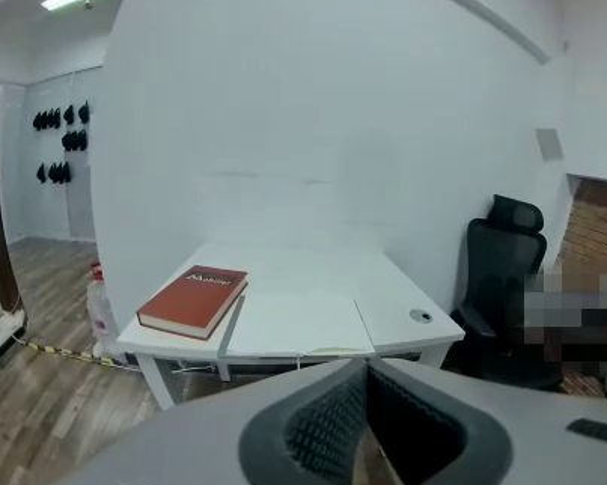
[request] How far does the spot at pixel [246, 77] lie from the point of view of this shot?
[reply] about 30.5 inches
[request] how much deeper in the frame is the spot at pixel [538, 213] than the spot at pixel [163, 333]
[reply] about 14.4 inches
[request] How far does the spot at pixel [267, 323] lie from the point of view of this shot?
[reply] about 19.2 inches
